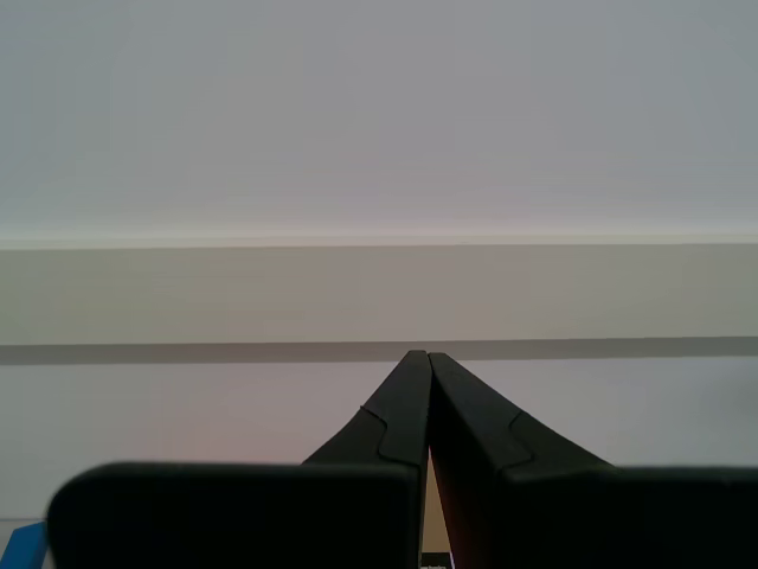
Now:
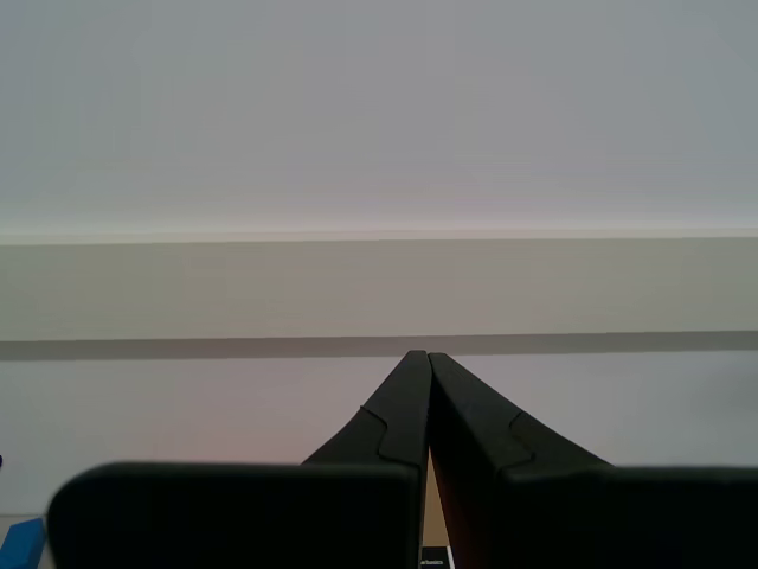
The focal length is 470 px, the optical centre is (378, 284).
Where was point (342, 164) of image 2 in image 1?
out of view
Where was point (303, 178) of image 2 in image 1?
out of view
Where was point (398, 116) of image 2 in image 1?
out of view
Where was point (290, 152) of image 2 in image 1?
out of view
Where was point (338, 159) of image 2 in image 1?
out of view
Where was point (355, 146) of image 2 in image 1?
out of view
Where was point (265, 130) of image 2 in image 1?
out of view
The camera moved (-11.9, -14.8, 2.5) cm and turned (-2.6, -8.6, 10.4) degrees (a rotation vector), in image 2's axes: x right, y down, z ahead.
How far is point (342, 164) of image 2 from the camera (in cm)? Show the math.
Same point in image 1: out of view, so can't triangulate
Depth ≈ 20.1 cm
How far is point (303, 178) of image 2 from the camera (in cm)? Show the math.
Same point in image 1: out of view, so can't triangulate
Depth ≈ 20.4 cm
